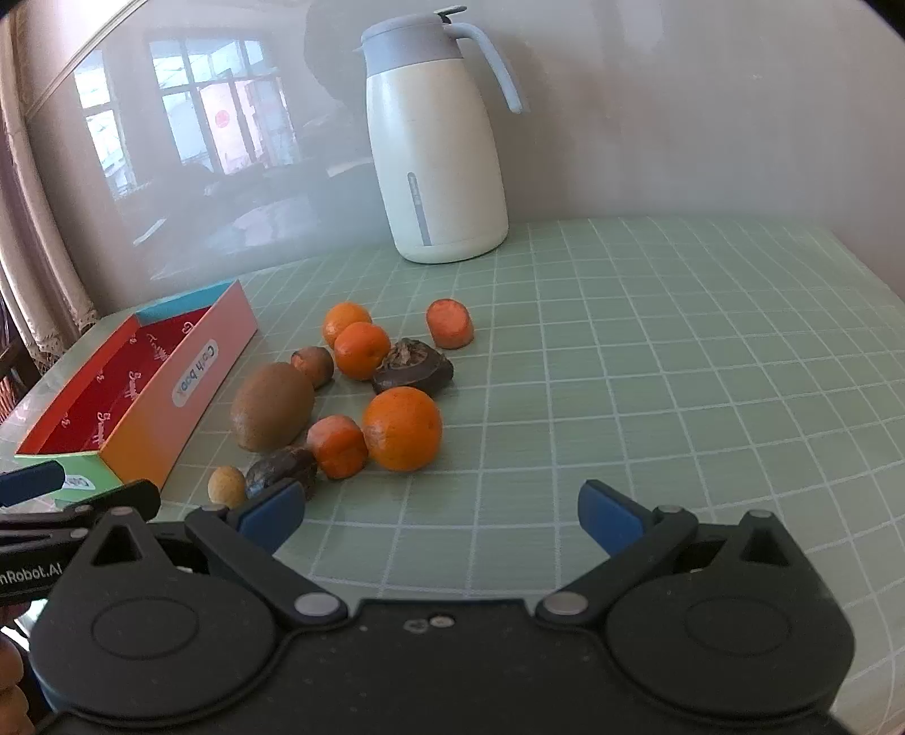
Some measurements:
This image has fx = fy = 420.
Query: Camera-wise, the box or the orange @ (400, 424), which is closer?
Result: The orange, by the look of it.
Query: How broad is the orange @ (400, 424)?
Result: It measures about 3.8 centimeters.
